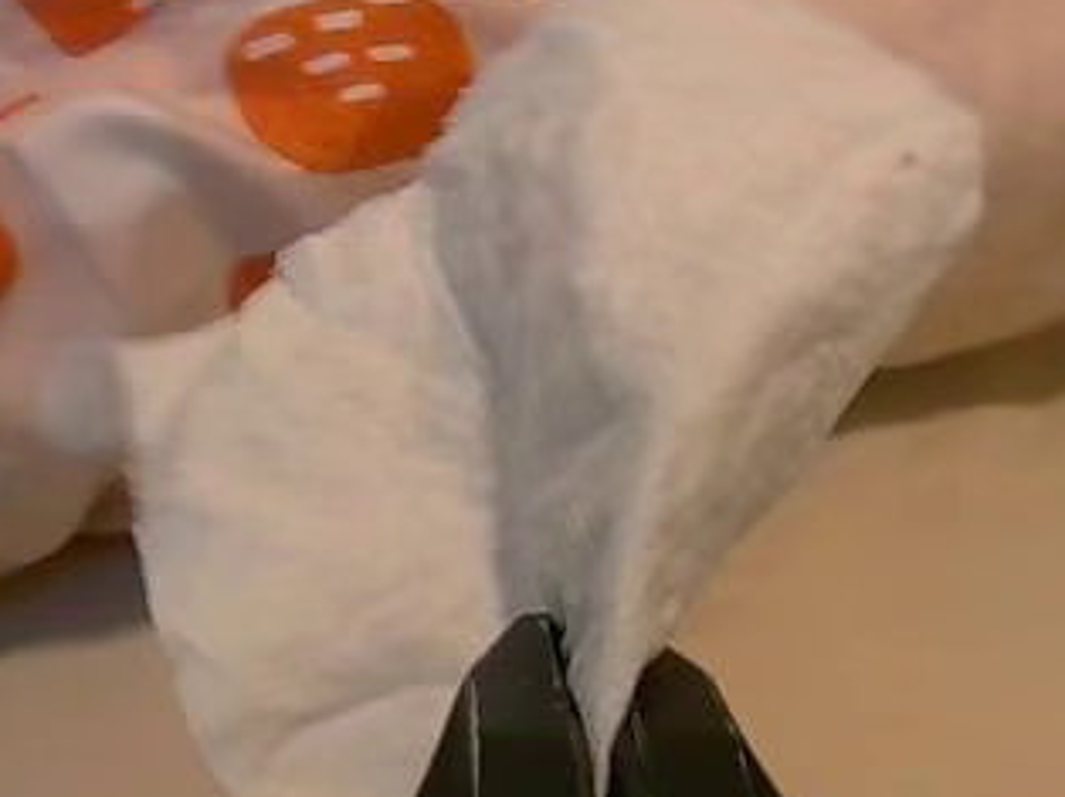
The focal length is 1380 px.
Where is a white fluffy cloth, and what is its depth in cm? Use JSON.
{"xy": [520, 391], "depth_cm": 12.8}
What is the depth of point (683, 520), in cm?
10.1
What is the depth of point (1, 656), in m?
0.319
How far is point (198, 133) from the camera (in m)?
0.255
